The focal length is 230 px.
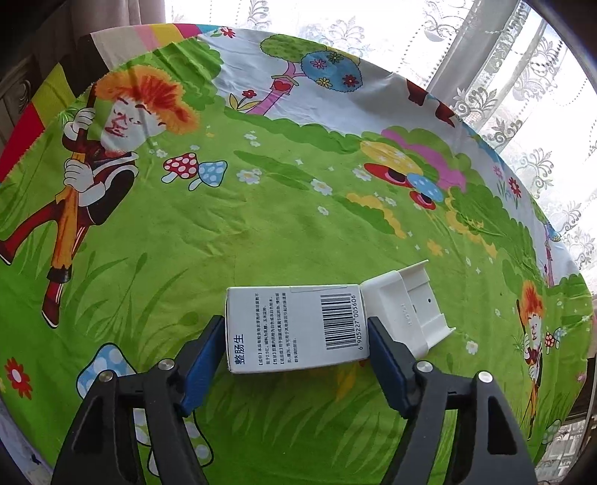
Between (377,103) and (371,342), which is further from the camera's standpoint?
(377,103)

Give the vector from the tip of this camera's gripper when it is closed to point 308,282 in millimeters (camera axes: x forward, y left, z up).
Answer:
(23, -10, 18)

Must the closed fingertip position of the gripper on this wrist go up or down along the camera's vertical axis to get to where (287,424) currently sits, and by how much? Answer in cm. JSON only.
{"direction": "down", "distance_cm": 6.5}

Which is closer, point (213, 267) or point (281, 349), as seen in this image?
point (281, 349)

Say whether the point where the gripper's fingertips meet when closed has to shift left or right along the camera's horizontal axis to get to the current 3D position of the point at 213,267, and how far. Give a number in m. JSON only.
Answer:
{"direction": "left", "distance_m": 0.053}

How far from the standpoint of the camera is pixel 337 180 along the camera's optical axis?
20.3cm

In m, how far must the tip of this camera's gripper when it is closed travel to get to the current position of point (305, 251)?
0.05

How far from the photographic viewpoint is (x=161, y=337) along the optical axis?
0.387ft

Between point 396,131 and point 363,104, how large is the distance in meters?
0.06

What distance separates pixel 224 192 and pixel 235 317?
0.11 metres

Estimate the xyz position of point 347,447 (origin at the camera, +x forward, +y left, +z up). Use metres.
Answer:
(0.110, -0.035, -0.124)

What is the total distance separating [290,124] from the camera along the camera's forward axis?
0.23 meters

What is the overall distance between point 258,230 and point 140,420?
0.510 feet

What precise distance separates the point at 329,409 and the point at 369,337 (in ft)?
0.20

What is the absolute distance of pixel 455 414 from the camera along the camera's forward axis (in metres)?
0.13

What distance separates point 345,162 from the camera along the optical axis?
219 mm

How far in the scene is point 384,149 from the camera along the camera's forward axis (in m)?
0.25

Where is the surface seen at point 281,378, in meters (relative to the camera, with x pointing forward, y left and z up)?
(0.124, 0.008, -0.071)

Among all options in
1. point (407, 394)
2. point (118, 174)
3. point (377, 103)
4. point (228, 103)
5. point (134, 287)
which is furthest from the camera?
point (377, 103)

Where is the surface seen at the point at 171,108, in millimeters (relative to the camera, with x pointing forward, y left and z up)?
(182, 132, 160)

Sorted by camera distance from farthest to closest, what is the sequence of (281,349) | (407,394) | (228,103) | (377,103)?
(377,103) > (228,103) > (281,349) > (407,394)

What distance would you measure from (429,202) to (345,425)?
0.24m

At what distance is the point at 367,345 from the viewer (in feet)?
0.33

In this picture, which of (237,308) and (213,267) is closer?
(237,308)

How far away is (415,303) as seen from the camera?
0.16 metres

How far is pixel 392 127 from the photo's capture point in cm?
27.2

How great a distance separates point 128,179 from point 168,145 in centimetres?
5.2
